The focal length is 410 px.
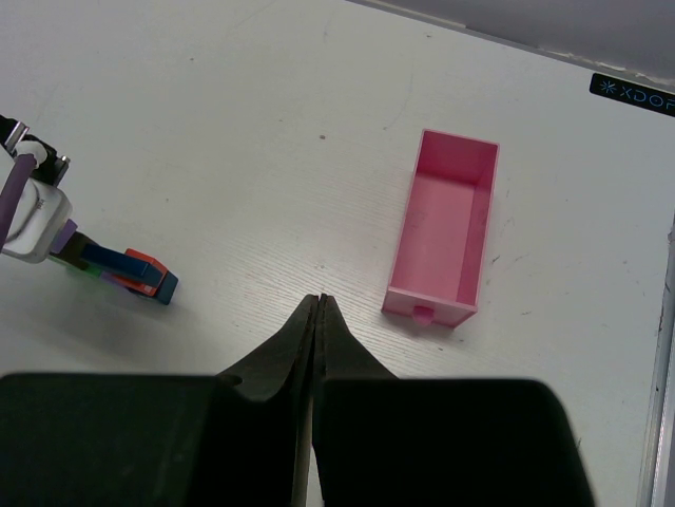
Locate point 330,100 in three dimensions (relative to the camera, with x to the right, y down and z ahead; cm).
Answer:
(-0.9, -19.1, 49.6)

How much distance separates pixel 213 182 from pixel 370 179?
17.5cm

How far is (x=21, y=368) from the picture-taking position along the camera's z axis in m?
0.393

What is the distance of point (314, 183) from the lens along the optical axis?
45.7 centimetres

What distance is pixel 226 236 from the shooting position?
437mm

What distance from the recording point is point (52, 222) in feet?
0.721

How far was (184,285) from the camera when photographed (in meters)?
0.418

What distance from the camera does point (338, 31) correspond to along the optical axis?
0.536m

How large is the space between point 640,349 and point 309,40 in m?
0.511

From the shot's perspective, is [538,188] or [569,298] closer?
[569,298]

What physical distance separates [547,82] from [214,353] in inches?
19.45

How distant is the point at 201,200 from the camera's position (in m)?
0.452

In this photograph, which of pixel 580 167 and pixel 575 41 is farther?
pixel 575 41

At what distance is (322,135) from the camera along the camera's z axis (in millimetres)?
479

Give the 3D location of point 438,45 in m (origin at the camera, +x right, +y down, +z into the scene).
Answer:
(0.128, -0.273, 0.523)

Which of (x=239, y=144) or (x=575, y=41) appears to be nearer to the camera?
(x=239, y=144)

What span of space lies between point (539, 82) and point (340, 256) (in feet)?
1.088

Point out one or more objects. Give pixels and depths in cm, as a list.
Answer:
- tower [116, 269]: 33.4 cm
